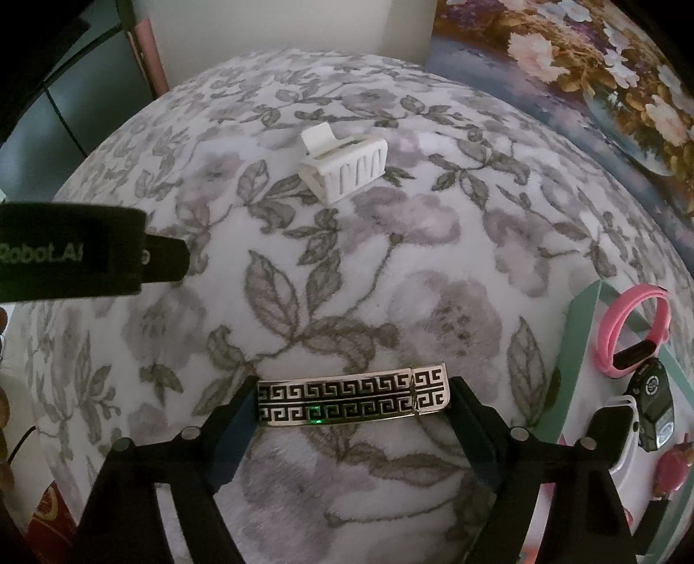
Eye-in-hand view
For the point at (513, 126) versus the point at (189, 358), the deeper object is the point at (513, 126).
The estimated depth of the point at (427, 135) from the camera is 17.9 cm.
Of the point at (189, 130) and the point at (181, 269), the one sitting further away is the point at (189, 130).
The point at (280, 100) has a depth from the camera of 23.0 cm.
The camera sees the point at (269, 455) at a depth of 10.4 cm.
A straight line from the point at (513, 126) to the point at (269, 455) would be 36.2 cm long.
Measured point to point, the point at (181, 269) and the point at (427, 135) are 20.0 cm apart.
